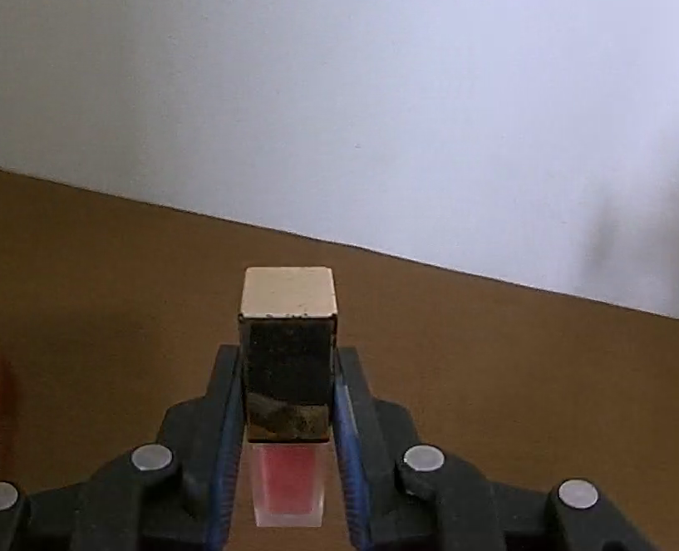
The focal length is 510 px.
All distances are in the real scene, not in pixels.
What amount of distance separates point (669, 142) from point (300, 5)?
0.396m

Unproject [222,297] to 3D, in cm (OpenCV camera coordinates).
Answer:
(-10.6, 2.1, 45.6)

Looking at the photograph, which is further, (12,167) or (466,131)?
(12,167)

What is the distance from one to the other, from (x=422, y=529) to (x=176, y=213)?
0.513 meters

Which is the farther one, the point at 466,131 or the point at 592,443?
the point at 466,131

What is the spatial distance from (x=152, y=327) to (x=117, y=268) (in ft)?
0.280

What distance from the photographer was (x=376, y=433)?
9.1 cm

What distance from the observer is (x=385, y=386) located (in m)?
0.417

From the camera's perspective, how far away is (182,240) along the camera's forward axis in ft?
1.651

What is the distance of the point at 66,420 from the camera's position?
0.330 m

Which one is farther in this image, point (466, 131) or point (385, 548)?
point (466, 131)

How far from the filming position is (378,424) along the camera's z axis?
0.094 m

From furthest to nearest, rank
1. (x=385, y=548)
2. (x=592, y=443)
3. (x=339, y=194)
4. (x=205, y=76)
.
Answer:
1. (x=339, y=194)
2. (x=205, y=76)
3. (x=592, y=443)
4. (x=385, y=548)

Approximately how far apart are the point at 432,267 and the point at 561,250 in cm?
15.0

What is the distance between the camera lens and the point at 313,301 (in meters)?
0.106

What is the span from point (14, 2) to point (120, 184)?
251mm

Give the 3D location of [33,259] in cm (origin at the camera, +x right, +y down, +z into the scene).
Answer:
(-30.0, -1.0, 44.0)

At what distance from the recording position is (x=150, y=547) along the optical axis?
0.216 feet

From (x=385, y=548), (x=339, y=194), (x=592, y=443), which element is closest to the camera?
(x=385, y=548)

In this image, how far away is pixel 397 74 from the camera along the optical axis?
441 millimetres

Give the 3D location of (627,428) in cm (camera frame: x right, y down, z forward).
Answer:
(27.3, 14.9, 41.4)

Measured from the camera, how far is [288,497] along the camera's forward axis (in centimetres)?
12.3

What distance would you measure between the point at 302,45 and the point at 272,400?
40.2 cm
